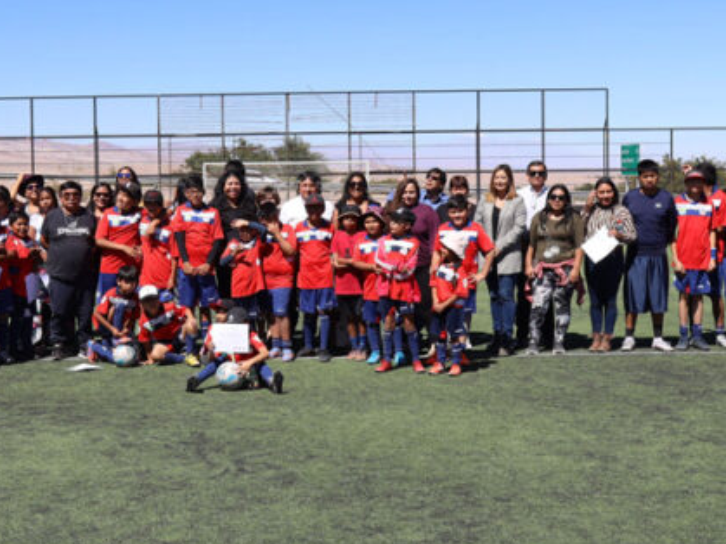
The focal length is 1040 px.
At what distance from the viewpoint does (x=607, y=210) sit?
33.6 ft

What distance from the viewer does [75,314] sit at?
10.1 m

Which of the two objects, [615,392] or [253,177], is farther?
[253,177]

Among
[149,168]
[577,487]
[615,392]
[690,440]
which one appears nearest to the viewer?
[577,487]

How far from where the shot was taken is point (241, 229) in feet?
31.0

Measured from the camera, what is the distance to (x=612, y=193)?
33.4ft

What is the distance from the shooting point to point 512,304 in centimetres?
1034

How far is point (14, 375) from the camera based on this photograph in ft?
29.3

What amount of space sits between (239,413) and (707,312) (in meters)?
7.87

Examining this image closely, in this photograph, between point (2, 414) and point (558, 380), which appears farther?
point (558, 380)

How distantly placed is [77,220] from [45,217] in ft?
1.27

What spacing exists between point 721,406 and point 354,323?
3.44m

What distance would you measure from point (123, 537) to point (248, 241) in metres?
4.93

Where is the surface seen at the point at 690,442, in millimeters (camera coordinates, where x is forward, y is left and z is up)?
(6867, -2018, -1055)

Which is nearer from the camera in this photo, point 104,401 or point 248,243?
point 104,401

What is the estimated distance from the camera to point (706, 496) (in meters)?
5.74

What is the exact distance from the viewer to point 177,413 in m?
7.47

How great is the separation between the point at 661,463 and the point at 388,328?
3537 mm

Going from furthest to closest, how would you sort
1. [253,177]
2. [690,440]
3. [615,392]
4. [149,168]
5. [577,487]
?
[149,168] → [253,177] → [615,392] → [690,440] → [577,487]

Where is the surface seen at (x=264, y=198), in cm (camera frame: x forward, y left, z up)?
(1001, 96, 71)

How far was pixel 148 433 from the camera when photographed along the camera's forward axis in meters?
6.82

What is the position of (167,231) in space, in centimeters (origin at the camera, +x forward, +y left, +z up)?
(989, 189, 39)

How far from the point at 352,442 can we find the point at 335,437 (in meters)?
0.17
